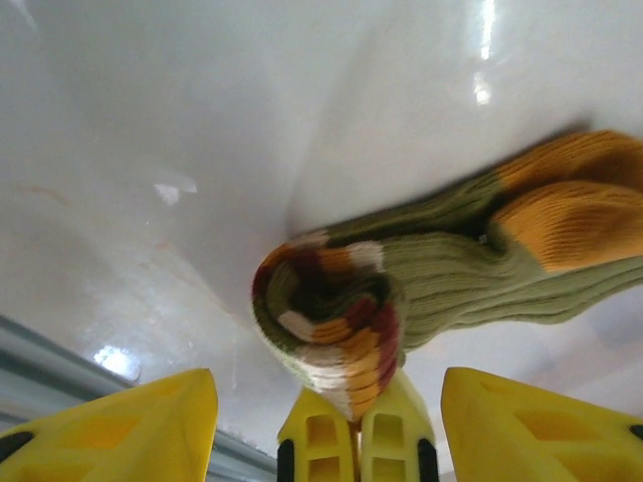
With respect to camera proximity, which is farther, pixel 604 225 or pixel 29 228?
pixel 604 225

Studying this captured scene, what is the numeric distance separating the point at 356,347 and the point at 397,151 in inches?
1.93

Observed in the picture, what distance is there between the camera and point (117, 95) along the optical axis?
72 mm

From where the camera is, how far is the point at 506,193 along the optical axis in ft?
0.36

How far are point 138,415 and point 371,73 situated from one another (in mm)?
79

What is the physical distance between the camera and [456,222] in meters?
0.11

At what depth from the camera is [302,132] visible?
0.09m

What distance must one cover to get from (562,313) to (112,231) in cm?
17.1

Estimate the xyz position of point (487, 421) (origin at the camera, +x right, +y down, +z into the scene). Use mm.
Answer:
(29, 31, 68)

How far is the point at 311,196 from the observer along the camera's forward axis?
10.4cm

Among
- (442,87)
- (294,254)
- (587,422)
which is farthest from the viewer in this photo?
(294,254)

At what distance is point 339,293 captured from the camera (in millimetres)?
114

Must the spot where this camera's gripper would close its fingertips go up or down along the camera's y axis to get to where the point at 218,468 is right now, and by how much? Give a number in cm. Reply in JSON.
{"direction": "down", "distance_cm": 12.3}

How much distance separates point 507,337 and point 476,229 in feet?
0.44

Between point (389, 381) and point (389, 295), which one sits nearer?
point (389, 295)

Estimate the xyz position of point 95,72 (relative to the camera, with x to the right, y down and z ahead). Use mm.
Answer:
(-40, -29, 68)

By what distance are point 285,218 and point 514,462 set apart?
74 mm

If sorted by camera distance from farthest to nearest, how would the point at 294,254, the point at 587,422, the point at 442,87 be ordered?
the point at 294,254 → the point at 442,87 → the point at 587,422

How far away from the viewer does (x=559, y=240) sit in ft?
0.38

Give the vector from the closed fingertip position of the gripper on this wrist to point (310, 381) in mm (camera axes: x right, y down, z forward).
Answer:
(-5, 4, 16)

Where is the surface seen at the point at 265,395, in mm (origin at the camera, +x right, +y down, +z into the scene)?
(-29, 80, 203)

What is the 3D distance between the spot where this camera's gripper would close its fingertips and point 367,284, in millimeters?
29

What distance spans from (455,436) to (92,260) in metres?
0.10

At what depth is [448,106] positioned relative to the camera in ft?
0.30

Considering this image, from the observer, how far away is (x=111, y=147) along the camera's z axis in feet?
0.26

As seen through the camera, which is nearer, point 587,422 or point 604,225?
point 587,422

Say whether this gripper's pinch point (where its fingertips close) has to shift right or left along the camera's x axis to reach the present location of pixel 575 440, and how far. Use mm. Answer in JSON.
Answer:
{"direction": "right", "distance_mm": 37}
